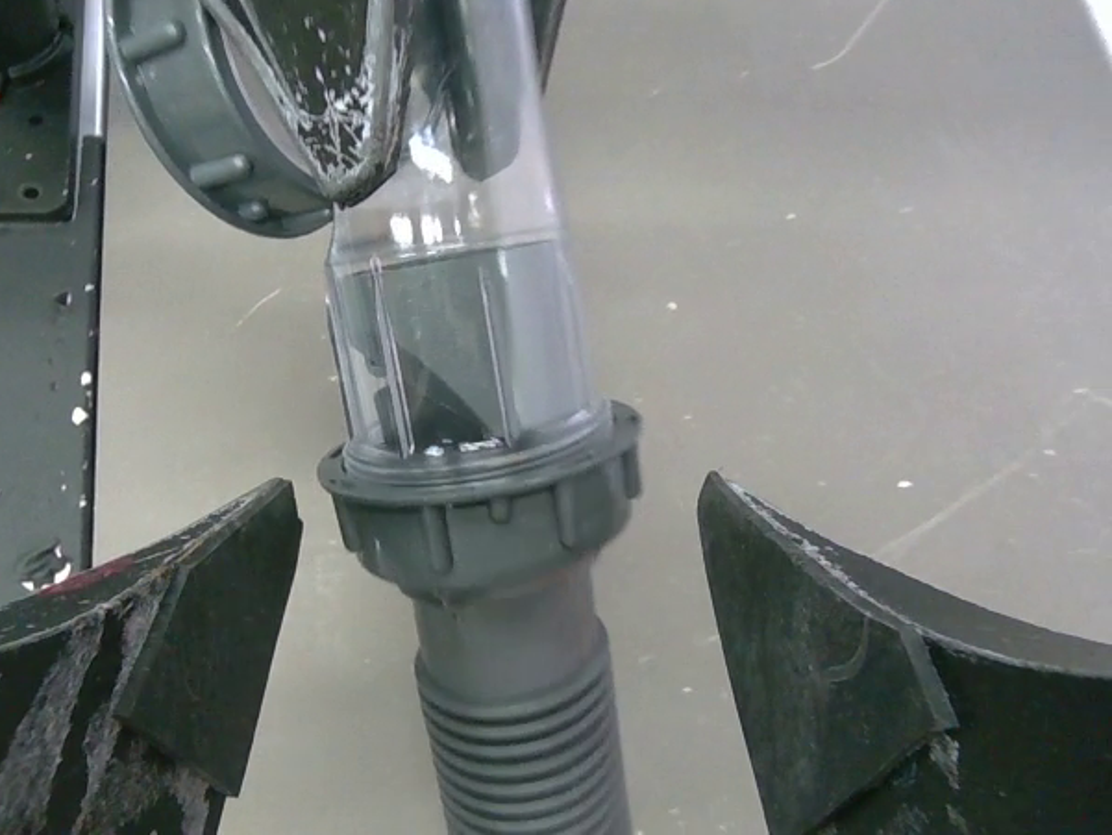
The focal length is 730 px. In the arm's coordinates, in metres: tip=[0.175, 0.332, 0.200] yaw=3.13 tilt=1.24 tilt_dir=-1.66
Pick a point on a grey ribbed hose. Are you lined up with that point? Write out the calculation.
Grey ribbed hose: at (520, 724)
Going straight down, the gripper lands at: (501, 495)
Offset right in the image: about 0.007 m
Offset up in the image: about -0.044 m
Image right, in the arm's axes = (cos(yaw), sin(yaw)) = (cos(3.13), sin(3.13)) = (-1.000, 0.012)
Image up, in the arm's axes = (-sin(yaw), cos(yaw)) = (-0.012, -1.000)
Move = offset right * image right + offset up * image up = 0.007 * (-1.000, 0.012) + (-0.044) * (-0.012, -1.000) = (-0.006, 0.044) m
Goal = tip + move = (0.175, 0.332) + (-0.006, 0.044) = (0.169, 0.376) m
Length of the move = sqrt((-0.006)^2 + 0.044^2) = 0.044 m
Lined up (within 0.02 m)? 0.044 >= 0.02, so no
